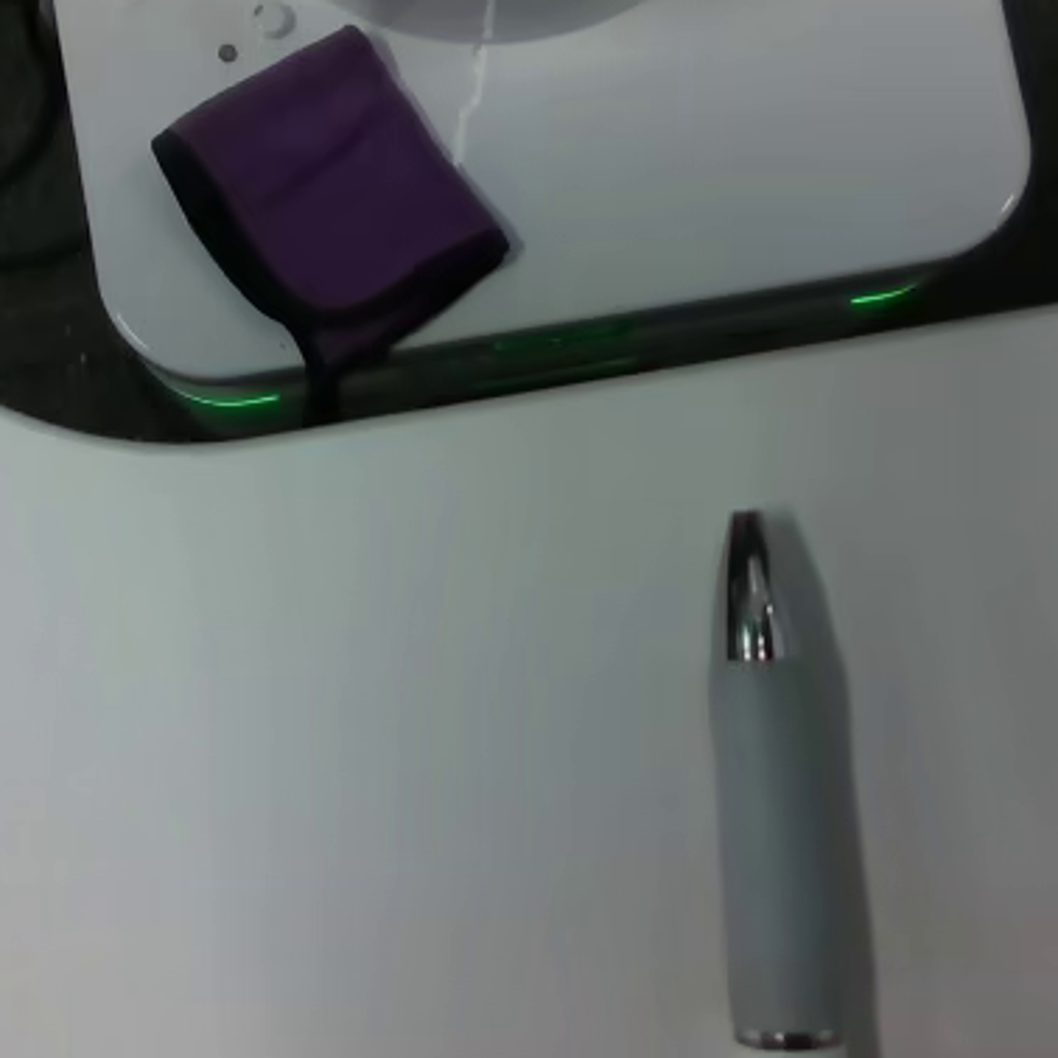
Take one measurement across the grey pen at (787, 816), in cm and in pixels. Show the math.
Actual size ≈ 1.2 cm
Opposite edges: (720, 821), (832, 814)
Size in pixels = √((832 − 720)² + (821 − 814)²) = 112 px
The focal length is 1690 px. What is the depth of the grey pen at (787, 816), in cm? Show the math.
Distance from the camera = focal length × actual size ÷ size in pixels = 1690 × 1.2 ÷ 112 = 18.1 cm
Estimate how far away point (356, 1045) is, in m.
0.186
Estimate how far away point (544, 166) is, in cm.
69.9
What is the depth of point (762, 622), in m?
0.187
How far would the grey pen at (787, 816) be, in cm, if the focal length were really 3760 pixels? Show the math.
Distance from the camera = focal length × actual size ÷ size in pixels = 3760 × 1.2 ÷ 112 = 40.3 cm
